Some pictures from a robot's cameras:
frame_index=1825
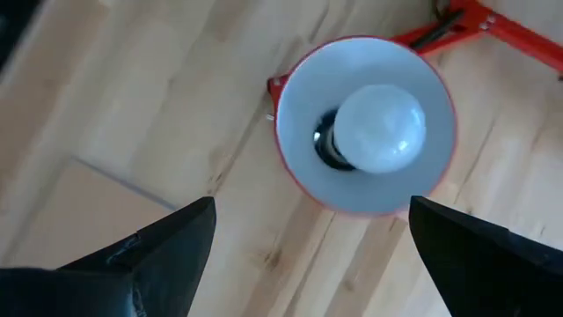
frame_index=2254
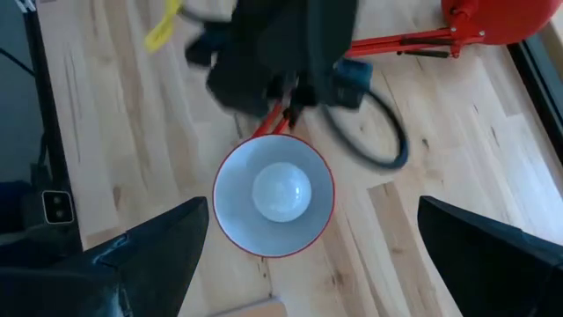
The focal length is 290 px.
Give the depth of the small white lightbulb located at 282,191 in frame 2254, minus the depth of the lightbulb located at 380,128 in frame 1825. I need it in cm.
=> 10.6 cm
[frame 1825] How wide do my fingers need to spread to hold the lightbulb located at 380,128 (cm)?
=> 6.2 cm
